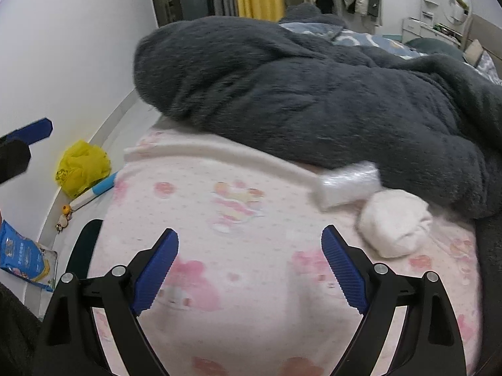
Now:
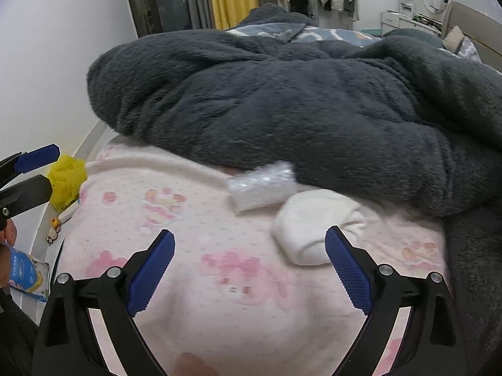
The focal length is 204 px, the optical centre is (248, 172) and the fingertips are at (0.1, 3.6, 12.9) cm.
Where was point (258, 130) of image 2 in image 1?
[345, 129]
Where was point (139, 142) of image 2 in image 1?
[194, 129]
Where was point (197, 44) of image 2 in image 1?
[267, 34]
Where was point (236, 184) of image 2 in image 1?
[329, 181]
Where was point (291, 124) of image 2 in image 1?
[377, 128]
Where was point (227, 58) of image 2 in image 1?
[295, 53]
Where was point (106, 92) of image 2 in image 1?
[163, 70]
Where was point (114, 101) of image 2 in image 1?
[172, 81]
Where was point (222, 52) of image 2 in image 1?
[289, 45]
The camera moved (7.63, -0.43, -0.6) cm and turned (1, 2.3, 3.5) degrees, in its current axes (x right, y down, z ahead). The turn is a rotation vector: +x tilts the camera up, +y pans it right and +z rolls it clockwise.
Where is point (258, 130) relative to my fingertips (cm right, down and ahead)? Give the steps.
In image 1: (345, 129)
Lens distortion: too large to triangulate
Estimated depth ≈ 19.2 cm
Right of the camera = (x − centre x) × depth ÷ focal length = (258 − 248) × 19.2 ÷ 204 = 0.9 cm
Down from the camera = (y − centre y) × depth ÷ focal length = (130 − 172) × 19.2 ÷ 204 = -4.0 cm
Offset = (right, down, depth) − fingertips = (0.9, -4.0, 19.2) − (0.1, 3.6, 12.9) = (0.8, -7.6, 6.3) cm
Would closing now pinch that exact spot? no
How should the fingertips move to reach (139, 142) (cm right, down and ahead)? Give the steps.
In image 1: (194, 129)
Lens distortion: too large to triangulate
Estimated depth ≈ 27.6 cm
Right of the camera ≈ -16.8 cm
Down from the camera ≈ -4.6 cm
Offset = (right, down, depth) − fingertips = (-16.8, -4.6, 27.6) − (0.1, 3.6, 12.9) = (-16.9, -8.2, 14.7) cm
Would closing now pinch that exact spot? no
